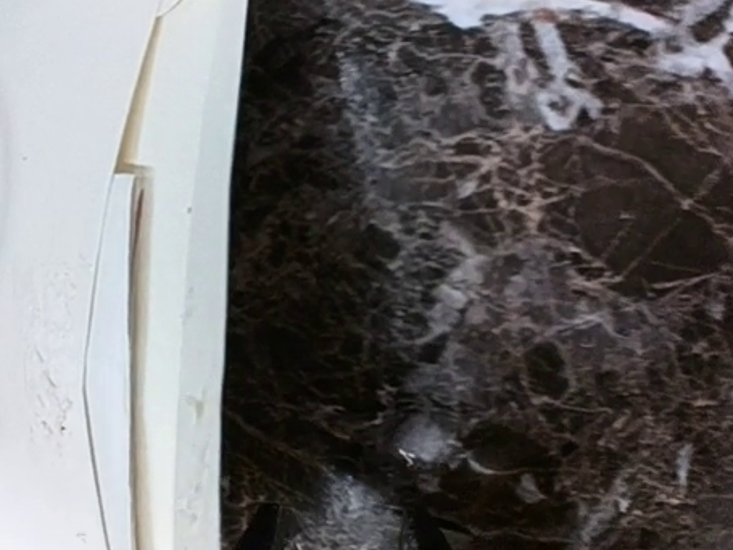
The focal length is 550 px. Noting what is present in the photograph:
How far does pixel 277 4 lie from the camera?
0.106 metres

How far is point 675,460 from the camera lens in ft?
0.296

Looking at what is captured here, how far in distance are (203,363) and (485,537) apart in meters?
0.071

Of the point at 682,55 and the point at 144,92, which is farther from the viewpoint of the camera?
the point at 144,92

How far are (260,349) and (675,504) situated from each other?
0.302 feet

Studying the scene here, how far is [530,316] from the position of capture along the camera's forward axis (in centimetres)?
9.7

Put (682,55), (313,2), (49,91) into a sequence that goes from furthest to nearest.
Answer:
(49,91) > (313,2) > (682,55)

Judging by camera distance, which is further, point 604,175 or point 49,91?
point 49,91

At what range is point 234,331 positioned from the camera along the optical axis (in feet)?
0.387

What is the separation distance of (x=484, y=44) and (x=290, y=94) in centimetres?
4.0

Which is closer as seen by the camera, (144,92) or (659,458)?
(659,458)

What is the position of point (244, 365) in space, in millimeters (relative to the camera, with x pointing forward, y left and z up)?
(118, 27, -20)

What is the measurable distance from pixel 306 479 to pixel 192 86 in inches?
3.54

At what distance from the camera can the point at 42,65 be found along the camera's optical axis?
127mm

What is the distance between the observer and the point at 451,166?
9.9cm

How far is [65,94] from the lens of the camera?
4.90 inches

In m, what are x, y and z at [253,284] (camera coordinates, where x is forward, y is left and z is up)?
(0.115, 0.024, -0.002)

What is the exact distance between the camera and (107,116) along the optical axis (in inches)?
4.71

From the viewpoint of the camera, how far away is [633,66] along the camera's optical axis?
0.281 ft

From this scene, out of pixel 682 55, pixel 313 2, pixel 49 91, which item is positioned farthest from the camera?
pixel 49 91

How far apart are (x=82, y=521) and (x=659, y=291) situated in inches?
6.42

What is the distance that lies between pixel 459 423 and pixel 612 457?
31 mm

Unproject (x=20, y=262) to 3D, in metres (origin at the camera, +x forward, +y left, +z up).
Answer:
(0.136, 0.099, 0.003)
